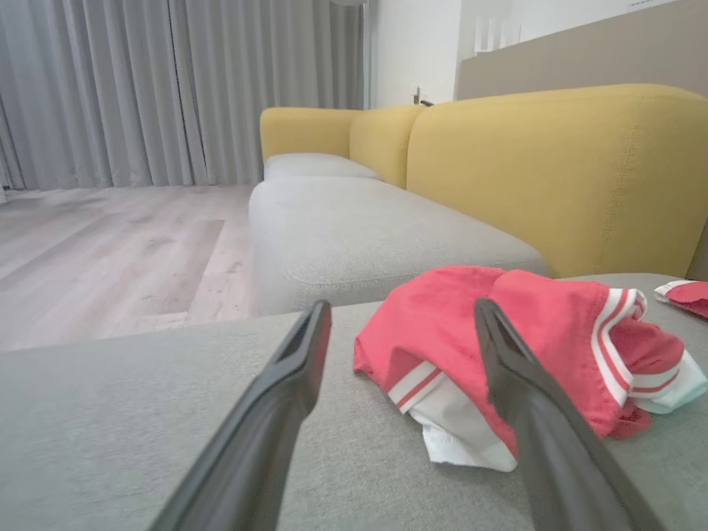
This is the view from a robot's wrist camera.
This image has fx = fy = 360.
> How big is the depth gap between the point at (x=302, y=170) and the padded yellow backrest at pixel (x=563, y=169)? A rough figure will do. Reply in plain English.
With the padded yellow backrest at pixel (x=563, y=169) set to zero depth, the point at (x=302, y=170) sits at 109 centimetres.
> Is the separation between the point at (x=425, y=162) and the camera under 80 centimetres? Yes or no?
no
> Work out how far the point at (x=255, y=124) is from the camera's viewpoint. A rough figure will do. Reply in plain English.
The point at (x=255, y=124) sits 333 centimetres from the camera.
> How big is the depth gap between the point at (x=473, y=275) and the point at (x=444, y=355)? A rough figure will do. Reply in plain English.
The distance from the camera to the point at (x=473, y=275) minus the distance to the point at (x=444, y=355) comes out to 12 centimetres.
